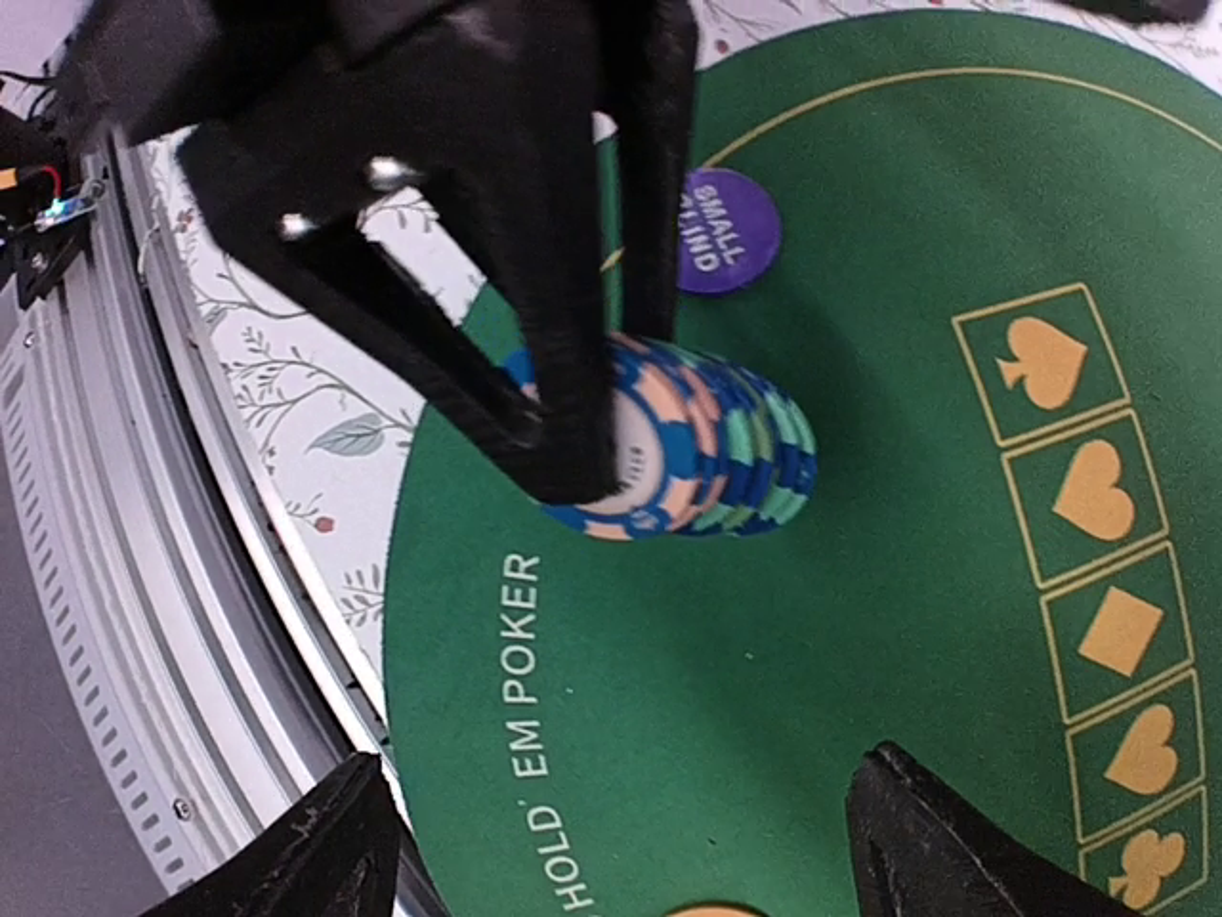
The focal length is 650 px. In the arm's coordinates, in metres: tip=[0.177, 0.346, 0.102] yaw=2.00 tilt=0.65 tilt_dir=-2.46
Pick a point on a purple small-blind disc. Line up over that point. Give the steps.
Purple small-blind disc: at (728, 230)
Where the gripper would land: (681, 691)
Gap right in the picture ≈ 0.022 m
Gap up in the picture ≈ 0.139 m
Picture right, in the arm's axes = (cos(yaw), sin(yaw)) = (cos(2.00), sin(2.00)) = (-0.416, 0.909)
Picture up, in the arm's axes = (-sin(yaw), cos(yaw)) = (-0.909, -0.416)
Move = gap right · picture right + gap up · picture up = 0.022 · (-0.416, 0.909) + 0.139 · (-0.909, -0.416) = (-0.136, -0.038) m
Goal = tip + move = (0.177, 0.346) + (-0.136, -0.038) = (0.041, 0.308) m
Distance to move = √((-0.136)² + (-0.038)²) = 0.141 m
Lined up already (within 0.02 m)? 0.141 ≥ 0.02, so no
